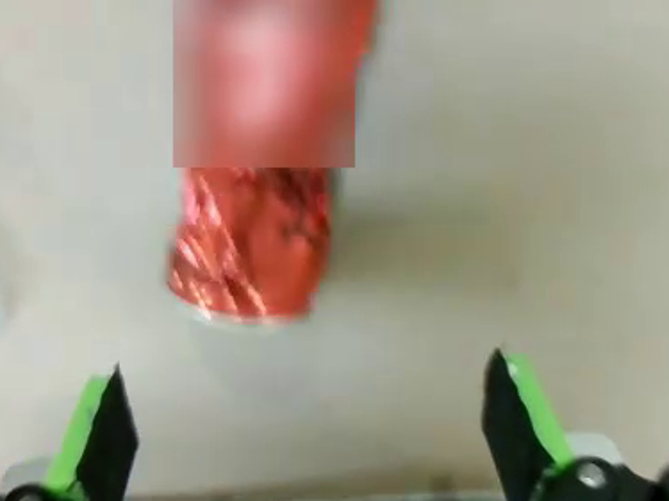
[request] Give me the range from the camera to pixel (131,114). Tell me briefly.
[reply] Approximately 229 mm.
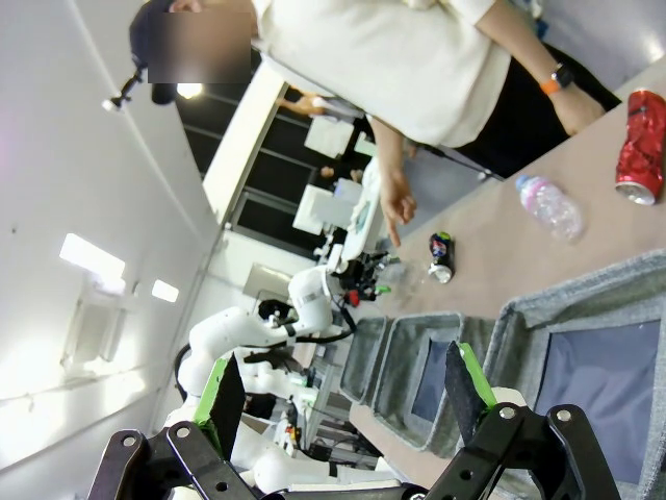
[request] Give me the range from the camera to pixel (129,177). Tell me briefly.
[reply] Approximately 2720 mm.
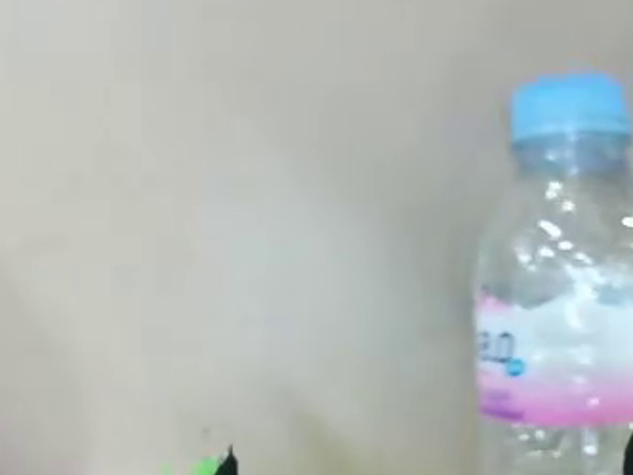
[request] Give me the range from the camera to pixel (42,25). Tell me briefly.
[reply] Approximately 235 mm.
